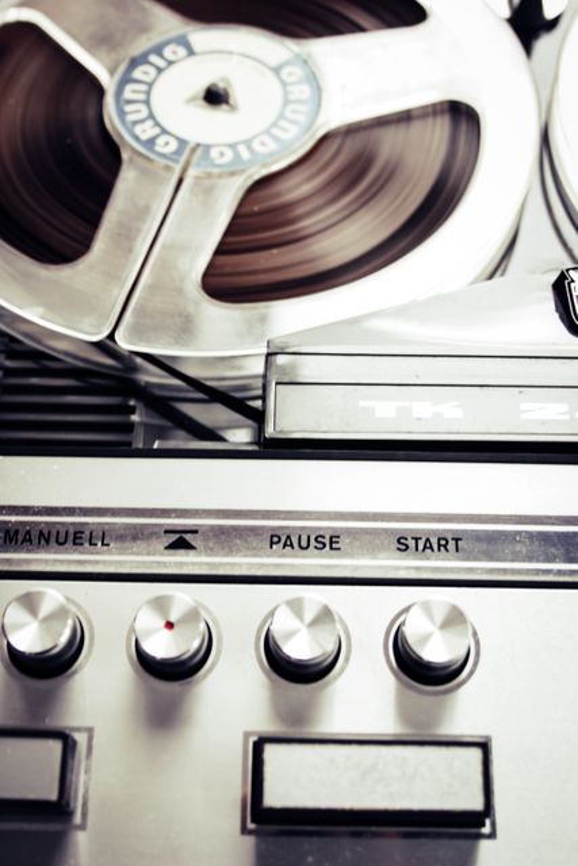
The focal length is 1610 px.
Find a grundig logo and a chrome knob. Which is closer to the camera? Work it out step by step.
Grundig logo: at (172, 112), depth ~ 40.9 cm
Chrome knob: at (433, 642), depth ~ 30.2 cm
Depths: 30.2 < 40.9
Answer: chrome knob
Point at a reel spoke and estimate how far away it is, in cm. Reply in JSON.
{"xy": [183, 269], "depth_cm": 37.5}
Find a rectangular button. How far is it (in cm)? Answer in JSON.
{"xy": [371, 782], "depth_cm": 29.2}
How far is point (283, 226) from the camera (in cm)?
38.7
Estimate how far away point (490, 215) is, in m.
0.387
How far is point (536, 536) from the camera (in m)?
0.330
